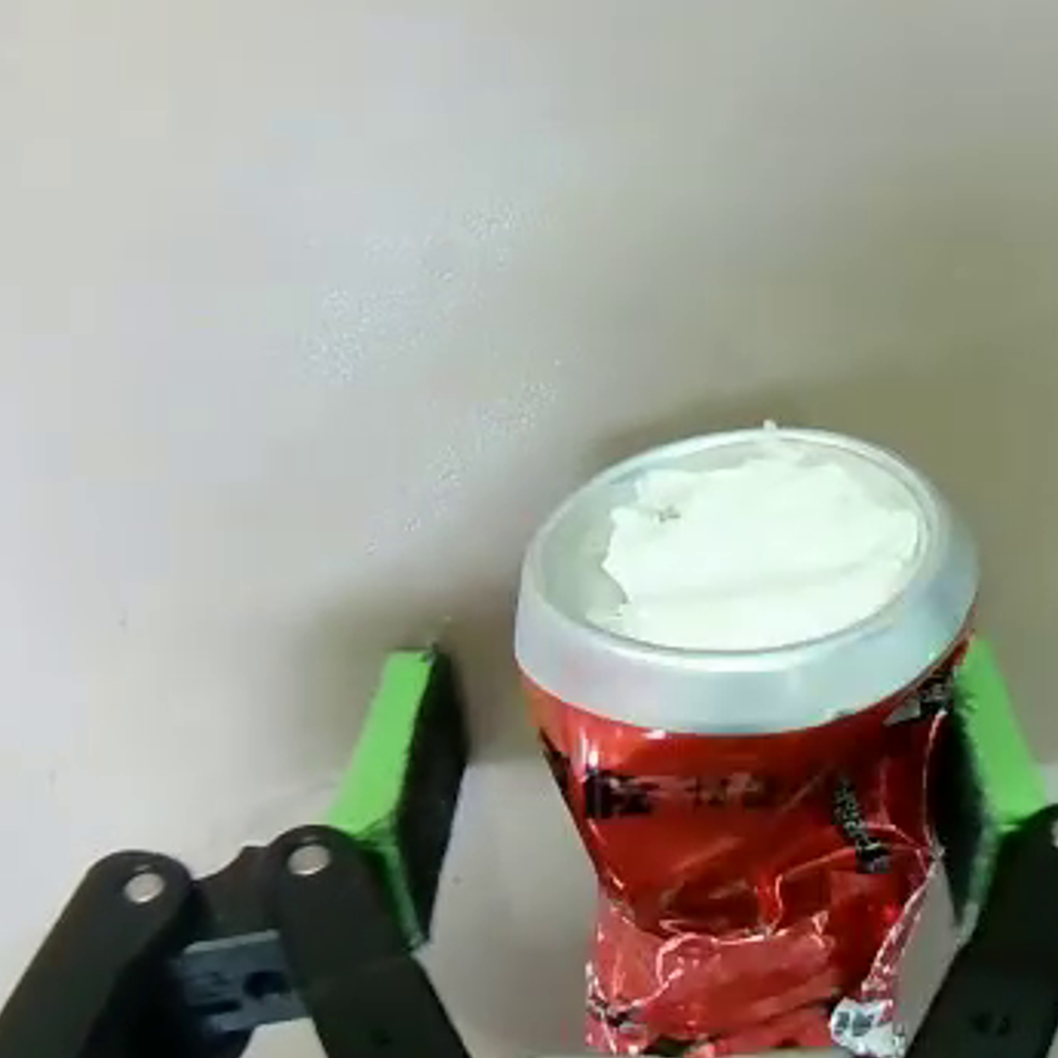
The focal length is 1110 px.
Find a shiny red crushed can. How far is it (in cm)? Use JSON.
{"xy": [743, 783], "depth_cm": 11.3}
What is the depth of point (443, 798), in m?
0.13
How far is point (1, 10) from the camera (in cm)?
12.4
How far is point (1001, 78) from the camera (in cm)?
12.7
